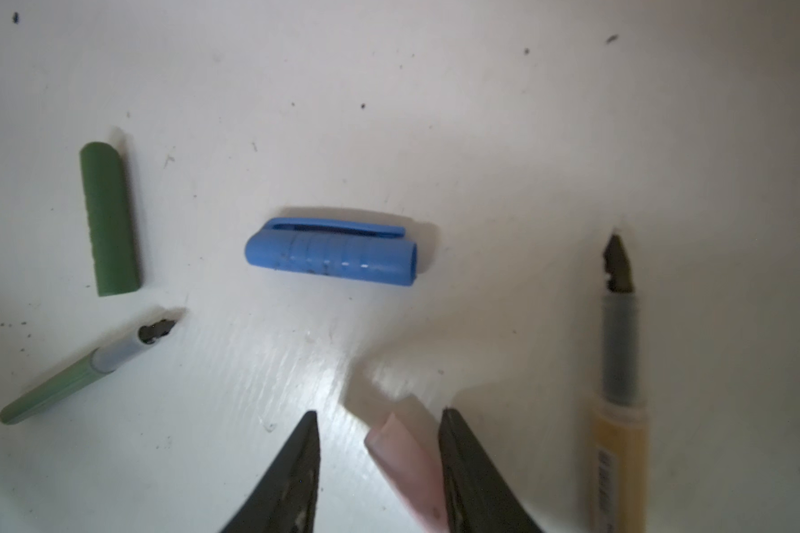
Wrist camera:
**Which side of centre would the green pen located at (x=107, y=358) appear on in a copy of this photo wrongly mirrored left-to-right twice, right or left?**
Left.

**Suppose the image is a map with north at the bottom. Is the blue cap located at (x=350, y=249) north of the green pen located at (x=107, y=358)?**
No.

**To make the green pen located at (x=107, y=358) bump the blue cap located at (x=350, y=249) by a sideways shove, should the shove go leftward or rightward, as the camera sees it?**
Rightward.

